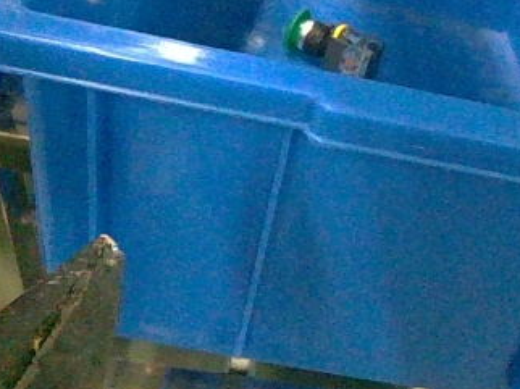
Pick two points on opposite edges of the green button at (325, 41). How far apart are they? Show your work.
Actual span ≈ 7.9 cm
Endpoints: (291, 24), (375, 66)
Span in the image = √((375 - 291)² + (66 - 24)²) = 94 px
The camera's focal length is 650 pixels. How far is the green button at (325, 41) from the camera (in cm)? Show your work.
Depth = focal length × actual span / span in the image = 650 × 7.9 / 94 = 54.6 cm
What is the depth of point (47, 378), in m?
0.076
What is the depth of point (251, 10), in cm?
63.2
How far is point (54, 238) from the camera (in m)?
0.266
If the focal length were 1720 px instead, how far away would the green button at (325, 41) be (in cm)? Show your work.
Depth = focal length × actual span / span in the image = 1720 × 7.9 / 94 = 144.6 cm
